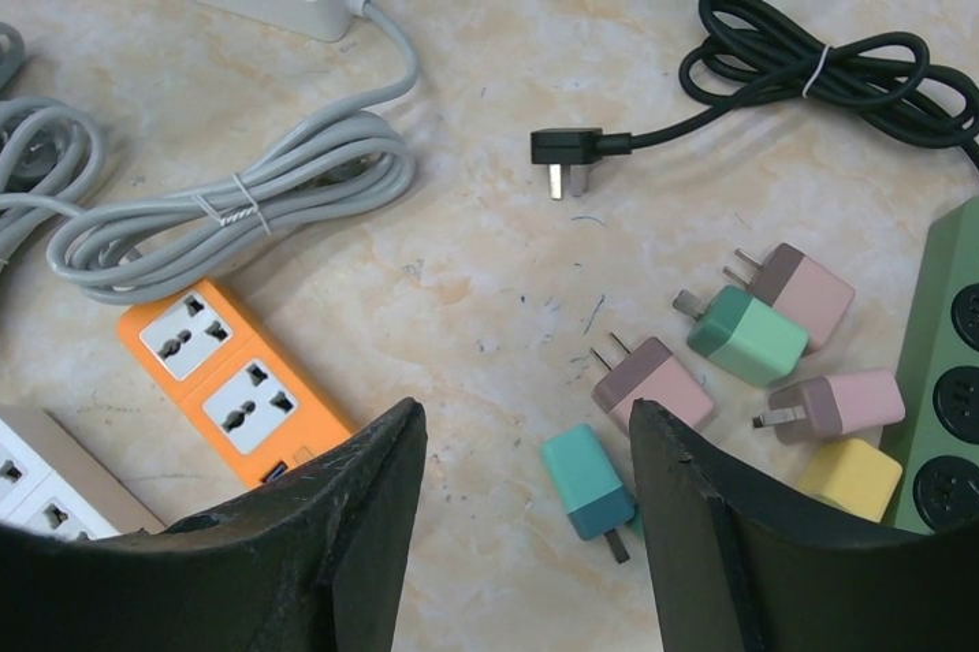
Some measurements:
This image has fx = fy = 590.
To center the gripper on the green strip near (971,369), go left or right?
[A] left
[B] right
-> [B] right
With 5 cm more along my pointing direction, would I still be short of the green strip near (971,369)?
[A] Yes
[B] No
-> [A] Yes
